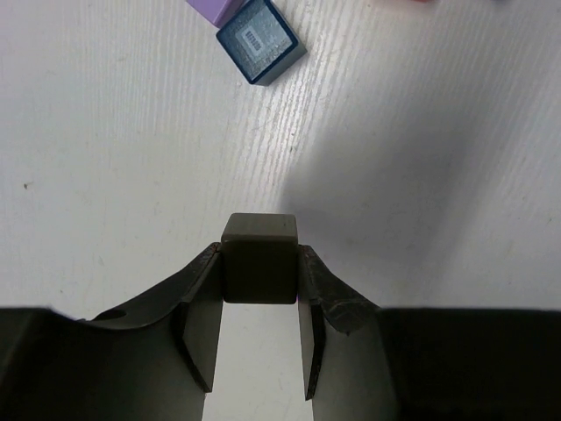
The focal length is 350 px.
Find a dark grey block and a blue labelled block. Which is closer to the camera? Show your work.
Dark grey block: at (259, 234), depth ≈ 13.0 cm
Blue labelled block: at (260, 39), depth ≈ 15.7 cm
Compare the depths: 13.0 < 15.7
Answer: dark grey block
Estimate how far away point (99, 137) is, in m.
0.225
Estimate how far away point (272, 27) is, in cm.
15.5
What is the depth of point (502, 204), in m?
0.185
